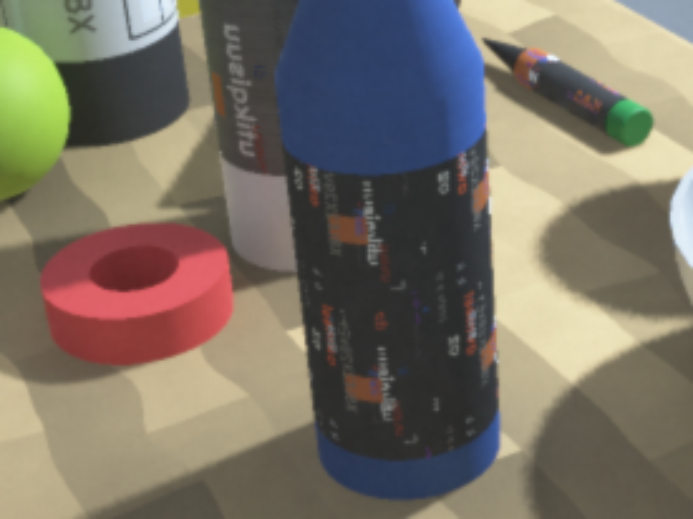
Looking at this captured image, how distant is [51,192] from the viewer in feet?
2.357

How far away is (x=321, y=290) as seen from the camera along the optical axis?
496mm

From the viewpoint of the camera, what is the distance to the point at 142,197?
2.322ft

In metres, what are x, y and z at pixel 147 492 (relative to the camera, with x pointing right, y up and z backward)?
(-0.062, -0.072, -0.537)

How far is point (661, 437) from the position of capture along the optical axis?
1.769 feet

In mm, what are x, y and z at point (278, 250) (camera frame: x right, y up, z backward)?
(-25, 3, -644)

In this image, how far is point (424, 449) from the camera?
0.514 m

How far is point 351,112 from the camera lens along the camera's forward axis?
45.9cm

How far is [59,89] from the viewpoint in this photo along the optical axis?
70.1cm

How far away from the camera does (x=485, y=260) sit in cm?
50.0
